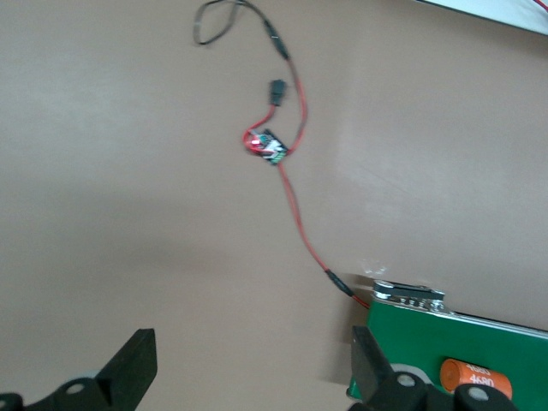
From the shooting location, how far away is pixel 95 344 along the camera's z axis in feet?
1.77

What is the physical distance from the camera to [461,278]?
21.67 inches

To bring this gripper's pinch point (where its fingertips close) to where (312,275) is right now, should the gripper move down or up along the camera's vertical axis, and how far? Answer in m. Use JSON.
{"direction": "down", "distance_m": 0.045}

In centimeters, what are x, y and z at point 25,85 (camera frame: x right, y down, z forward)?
(-38.3, -18.9, 50.1)

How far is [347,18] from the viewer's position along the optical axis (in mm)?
508

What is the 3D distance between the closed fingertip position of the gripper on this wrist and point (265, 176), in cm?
37.9

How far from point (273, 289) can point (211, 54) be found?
0.38m

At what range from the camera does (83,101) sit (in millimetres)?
506

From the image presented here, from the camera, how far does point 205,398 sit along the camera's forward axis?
0.55 m

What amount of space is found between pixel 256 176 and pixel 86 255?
0.30 m

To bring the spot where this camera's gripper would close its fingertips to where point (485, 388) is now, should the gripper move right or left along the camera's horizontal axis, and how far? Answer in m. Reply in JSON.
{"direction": "right", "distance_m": 0.072}

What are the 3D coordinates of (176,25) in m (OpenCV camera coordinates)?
(-0.152, -0.280, 0.501)

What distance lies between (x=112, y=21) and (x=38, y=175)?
0.859ft

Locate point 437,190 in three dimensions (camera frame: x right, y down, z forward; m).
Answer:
(0.262, -0.030, 0.536)

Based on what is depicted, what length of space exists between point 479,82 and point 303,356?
1.732 feet

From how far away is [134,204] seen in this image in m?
0.52

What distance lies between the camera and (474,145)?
1.745ft

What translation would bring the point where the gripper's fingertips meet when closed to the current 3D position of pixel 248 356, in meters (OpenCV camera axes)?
(-0.036, 0.183, 0.386)

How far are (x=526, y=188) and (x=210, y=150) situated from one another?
1.700 ft

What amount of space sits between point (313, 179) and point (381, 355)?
420mm

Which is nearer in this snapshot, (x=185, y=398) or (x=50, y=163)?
(x=50, y=163)

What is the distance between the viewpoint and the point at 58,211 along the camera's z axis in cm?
51.9

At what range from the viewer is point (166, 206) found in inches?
20.64
